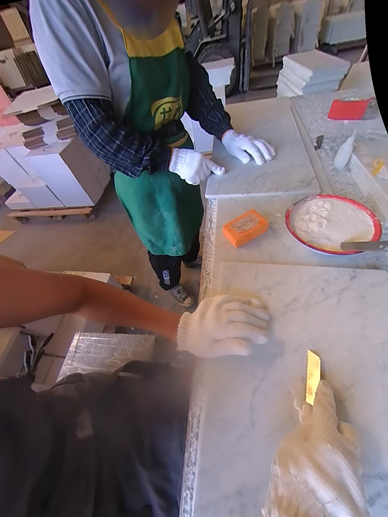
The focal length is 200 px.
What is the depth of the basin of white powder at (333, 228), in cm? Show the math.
Edge pixels: (285, 224), (381, 225)
Physical span: about 20.7 cm
Apparent span = sqrt((381 - 285)^2 + (225 - 224)^2) = 96 px
Distance = focal length * physical span / apparent span = 200 * 20.7 / 96 = 43.1 cm
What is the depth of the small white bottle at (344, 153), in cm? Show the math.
Edge pixels: (355, 132), (336, 169)
Physical span: about 12.3 cm
Apparent span = sqrt((355 - 336)^2 + (169 - 132)^2) = 42 px
Distance = focal length * physical span / apparent span = 200 * 12.3 / 42 = 58.6 cm
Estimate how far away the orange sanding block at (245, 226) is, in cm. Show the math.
Edge pixels: (226, 238), (264, 217)
Physical span: about 10.2 cm
Apparent span = sqrt((264 - 226)^2 + (238 - 217)^2) = 43 px
Distance = focal length * physical span / apparent span = 200 * 10.2 / 43 = 47.4 cm
